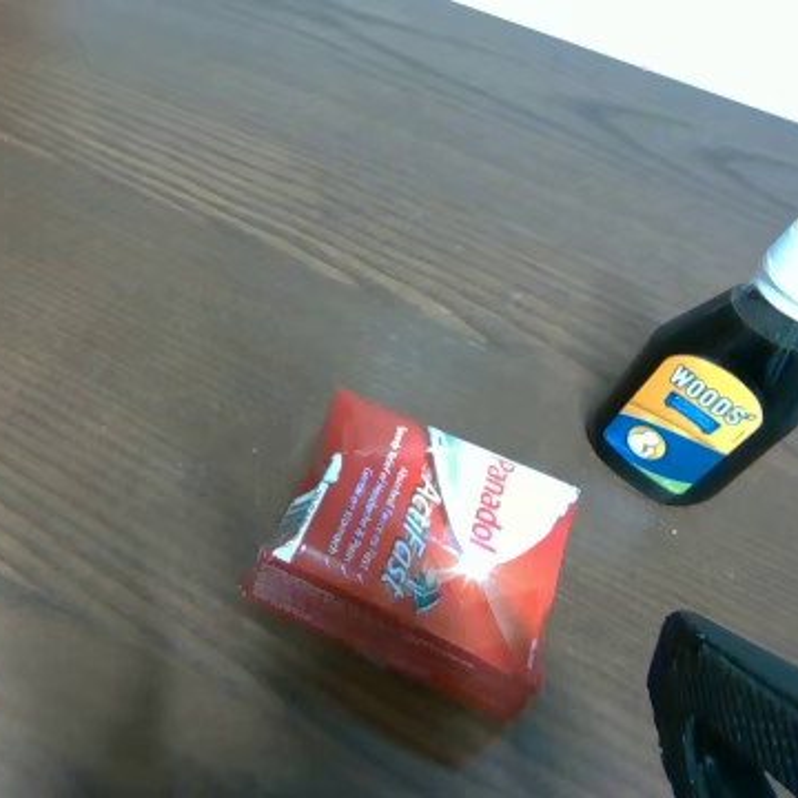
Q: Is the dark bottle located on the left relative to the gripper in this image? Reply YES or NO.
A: NO
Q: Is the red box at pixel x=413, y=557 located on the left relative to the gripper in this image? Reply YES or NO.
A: NO
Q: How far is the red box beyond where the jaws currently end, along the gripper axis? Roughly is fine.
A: 9 cm
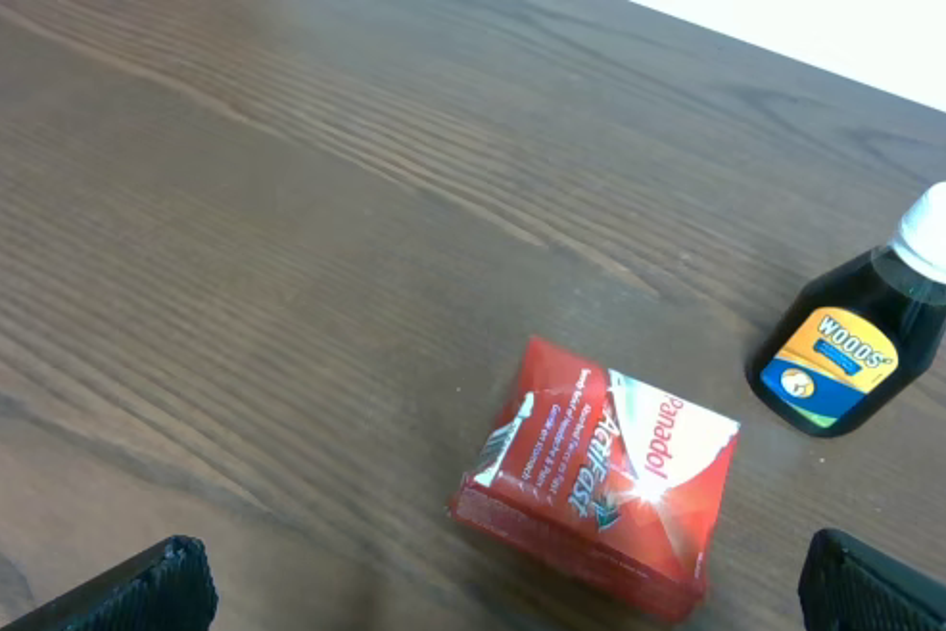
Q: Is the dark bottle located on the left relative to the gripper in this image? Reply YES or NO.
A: NO
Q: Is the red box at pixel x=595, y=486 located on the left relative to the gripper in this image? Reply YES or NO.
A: NO
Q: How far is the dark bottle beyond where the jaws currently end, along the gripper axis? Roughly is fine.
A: 14 cm
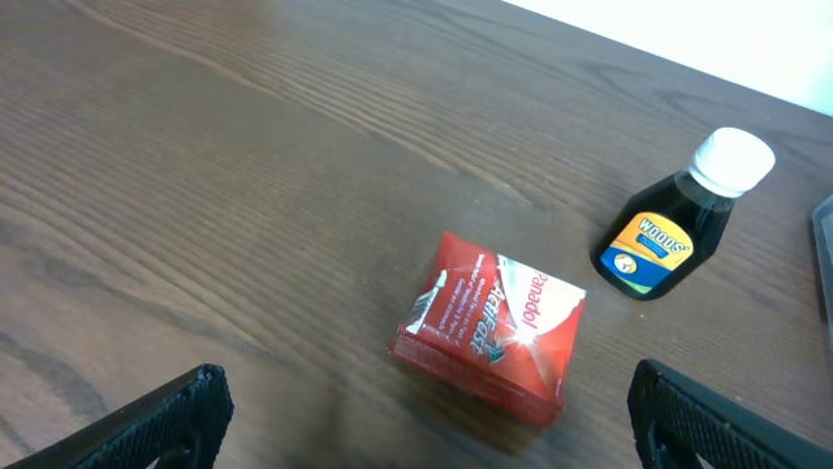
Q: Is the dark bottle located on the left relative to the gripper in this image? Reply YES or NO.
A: NO
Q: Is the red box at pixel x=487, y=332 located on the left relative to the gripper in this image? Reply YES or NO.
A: NO
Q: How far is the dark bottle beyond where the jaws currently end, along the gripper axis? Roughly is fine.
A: 14 cm
